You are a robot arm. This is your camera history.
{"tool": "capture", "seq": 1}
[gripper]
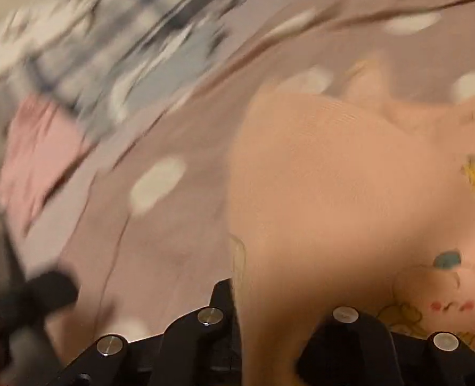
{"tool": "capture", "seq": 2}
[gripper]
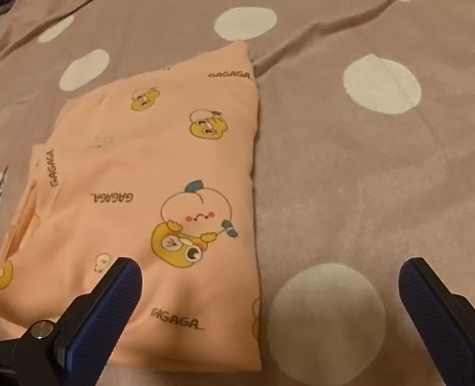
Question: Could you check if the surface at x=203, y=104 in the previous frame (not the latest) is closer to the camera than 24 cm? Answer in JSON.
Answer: {"result": false}

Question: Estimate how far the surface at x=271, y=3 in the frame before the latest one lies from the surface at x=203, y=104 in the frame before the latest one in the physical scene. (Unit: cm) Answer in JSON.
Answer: {"result_cm": 34.9}

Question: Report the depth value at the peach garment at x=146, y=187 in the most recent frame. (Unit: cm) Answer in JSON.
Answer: {"result_cm": 17.7}

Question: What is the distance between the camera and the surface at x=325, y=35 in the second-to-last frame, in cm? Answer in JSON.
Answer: {"result_cm": 36.0}

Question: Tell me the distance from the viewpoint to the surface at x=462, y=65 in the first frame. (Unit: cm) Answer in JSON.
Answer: {"result_cm": 22.8}

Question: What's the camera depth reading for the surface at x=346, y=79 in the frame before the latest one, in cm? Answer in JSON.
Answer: {"result_cm": 28.3}

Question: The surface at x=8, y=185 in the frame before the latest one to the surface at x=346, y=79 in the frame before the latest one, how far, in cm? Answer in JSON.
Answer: {"result_cm": 54.5}

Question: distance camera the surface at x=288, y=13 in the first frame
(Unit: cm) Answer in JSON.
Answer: {"result_cm": 43.1}

